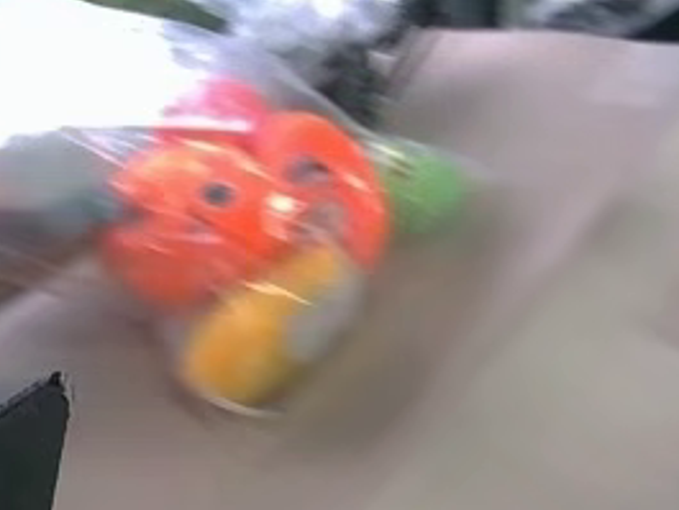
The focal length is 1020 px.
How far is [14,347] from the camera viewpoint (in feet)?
1.577

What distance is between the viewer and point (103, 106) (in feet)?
1.521

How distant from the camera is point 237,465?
0.385 metres

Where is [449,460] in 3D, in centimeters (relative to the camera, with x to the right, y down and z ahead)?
(4.1, 7.6, 37.1)

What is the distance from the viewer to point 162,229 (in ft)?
1.348

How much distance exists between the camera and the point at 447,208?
0.490 metres

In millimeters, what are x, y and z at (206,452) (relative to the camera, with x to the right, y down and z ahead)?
(-53, 78, 395)

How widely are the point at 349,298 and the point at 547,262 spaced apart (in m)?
0.104

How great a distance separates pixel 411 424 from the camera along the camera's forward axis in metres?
0.390

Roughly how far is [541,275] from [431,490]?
135 millimetres

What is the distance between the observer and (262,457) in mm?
387

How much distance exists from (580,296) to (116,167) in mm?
206

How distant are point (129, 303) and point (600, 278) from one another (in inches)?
8.18

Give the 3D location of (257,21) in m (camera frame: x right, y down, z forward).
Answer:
(-0.043, -0.121, 0.541)

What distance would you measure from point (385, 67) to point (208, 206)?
20.0cm

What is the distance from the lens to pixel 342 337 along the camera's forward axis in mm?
444

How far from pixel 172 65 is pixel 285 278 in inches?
5.65

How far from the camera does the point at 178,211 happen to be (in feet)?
1.348
